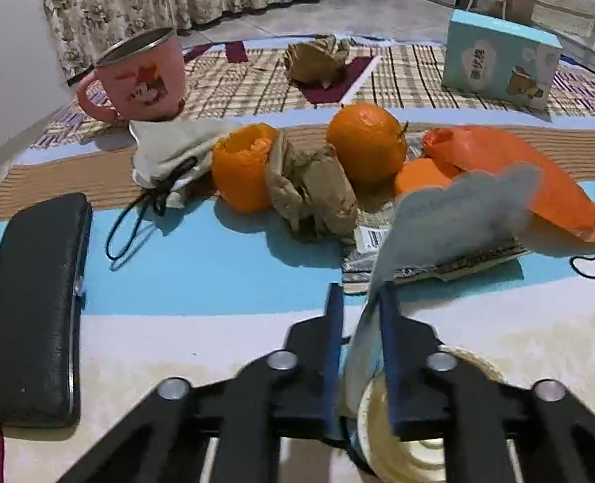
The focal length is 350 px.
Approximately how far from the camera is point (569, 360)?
0.124 metres

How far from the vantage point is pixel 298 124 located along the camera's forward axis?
0.260m

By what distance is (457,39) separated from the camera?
25.6 cm

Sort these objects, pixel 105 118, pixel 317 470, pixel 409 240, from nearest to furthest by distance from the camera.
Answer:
1. pixel 317 470
2. pixel 409 240
3. pixel 105 118

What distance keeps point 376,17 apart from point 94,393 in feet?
7.614

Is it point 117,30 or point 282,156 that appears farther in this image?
point 117,30

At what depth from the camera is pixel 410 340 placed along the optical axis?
0.086 metres

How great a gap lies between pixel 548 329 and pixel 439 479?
9.2 cm

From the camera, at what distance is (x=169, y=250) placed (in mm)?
194

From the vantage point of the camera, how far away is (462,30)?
0.247m

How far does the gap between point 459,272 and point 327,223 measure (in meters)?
0.071

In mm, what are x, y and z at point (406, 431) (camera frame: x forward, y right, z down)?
(63, 20, 40)

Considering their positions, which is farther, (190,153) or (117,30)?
(117,30)

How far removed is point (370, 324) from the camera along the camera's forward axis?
12.1cm

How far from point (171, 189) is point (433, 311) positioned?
6.19 inches

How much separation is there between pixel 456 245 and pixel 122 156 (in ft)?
0.826

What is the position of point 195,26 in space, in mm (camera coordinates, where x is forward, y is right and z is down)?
(1971, -741, -1377)

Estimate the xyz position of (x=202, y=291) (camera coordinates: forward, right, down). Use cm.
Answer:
(17.5, -4.9, 2.6)

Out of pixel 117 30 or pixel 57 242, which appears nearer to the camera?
pixel 57 242

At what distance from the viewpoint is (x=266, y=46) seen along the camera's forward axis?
36.8 centimetres

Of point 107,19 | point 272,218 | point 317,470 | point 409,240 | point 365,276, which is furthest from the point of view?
point 107,19

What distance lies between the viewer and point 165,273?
184mm

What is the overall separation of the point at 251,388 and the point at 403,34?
6.597ft
